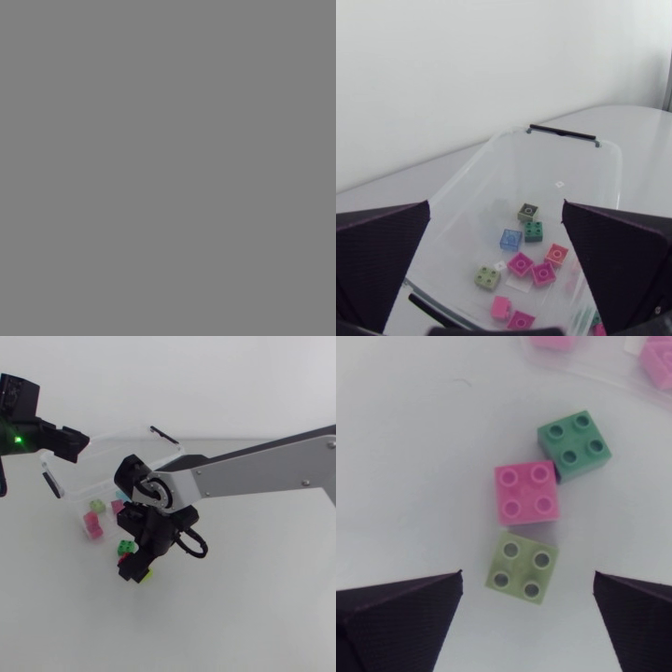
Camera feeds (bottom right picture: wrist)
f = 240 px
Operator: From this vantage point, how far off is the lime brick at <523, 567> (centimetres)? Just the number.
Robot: 12.1
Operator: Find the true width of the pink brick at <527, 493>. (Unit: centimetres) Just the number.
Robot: 3.1
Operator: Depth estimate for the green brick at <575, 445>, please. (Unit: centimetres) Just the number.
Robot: 12.6
